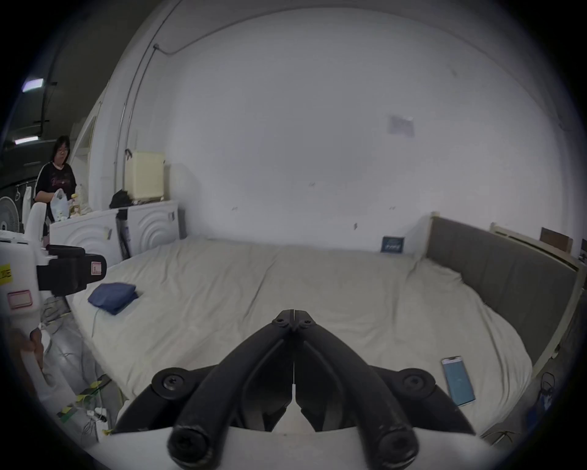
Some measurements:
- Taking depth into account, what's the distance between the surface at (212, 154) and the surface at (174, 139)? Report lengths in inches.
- Around 25.6 in.
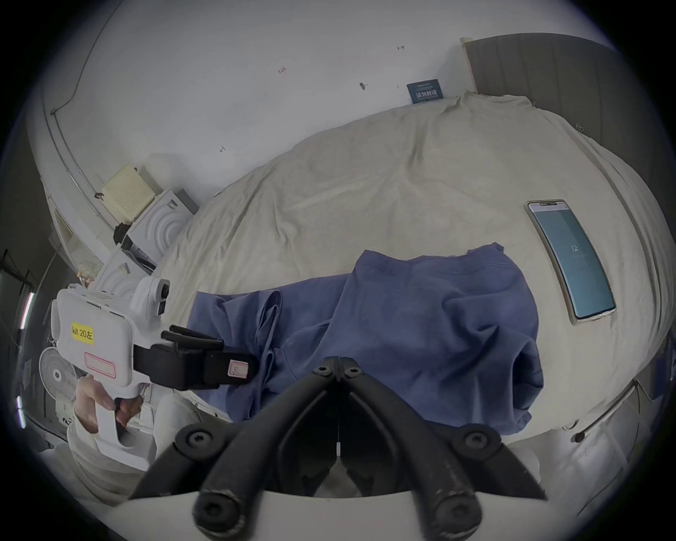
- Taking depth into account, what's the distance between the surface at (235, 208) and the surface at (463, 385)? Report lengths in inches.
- Around 29.5 in.
